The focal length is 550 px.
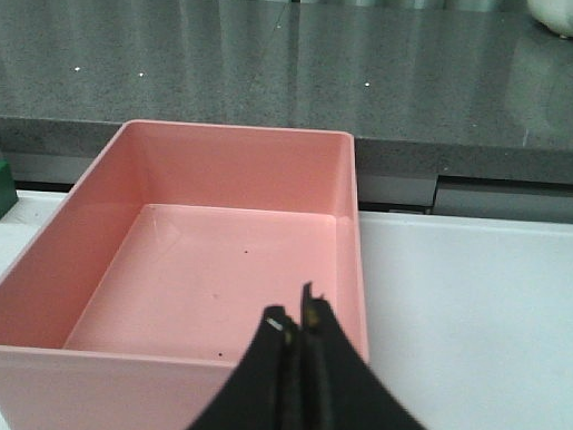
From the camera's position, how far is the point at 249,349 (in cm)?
9.4

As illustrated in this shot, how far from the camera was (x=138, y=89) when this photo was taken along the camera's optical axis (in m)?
0.668

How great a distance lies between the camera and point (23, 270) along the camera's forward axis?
1.255 ft

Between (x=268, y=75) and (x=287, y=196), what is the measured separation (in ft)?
0.708

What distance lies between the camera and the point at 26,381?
33.1 centimetres

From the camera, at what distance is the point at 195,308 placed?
483 millimetres

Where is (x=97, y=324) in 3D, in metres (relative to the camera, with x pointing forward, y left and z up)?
(0.463, 0.158, -0.091)

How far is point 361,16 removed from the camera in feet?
3.323

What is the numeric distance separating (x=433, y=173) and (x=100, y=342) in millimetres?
374

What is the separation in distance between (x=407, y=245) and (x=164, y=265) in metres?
0.249

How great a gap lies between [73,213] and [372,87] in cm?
41.8

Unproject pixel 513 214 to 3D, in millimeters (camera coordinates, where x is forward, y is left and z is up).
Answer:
(626, -258, 1)

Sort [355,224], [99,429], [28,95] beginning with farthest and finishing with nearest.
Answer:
[28,95] → [355,224] → [99,429]

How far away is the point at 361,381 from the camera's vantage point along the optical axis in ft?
0.273

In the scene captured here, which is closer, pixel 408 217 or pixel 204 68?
pixel 408 217

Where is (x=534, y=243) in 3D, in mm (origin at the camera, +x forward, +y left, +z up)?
(583, -262, -30)

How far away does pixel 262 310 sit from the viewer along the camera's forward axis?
48.2 cm

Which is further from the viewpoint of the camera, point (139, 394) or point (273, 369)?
point (139, 394)

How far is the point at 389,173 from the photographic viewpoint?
606mm

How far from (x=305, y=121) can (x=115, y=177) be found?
0.701 feet

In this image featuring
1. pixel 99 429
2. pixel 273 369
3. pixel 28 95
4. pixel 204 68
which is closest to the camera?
pixel 273 369

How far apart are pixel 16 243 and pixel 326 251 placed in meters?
0.314

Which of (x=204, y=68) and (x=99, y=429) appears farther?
(x=204, y=68)
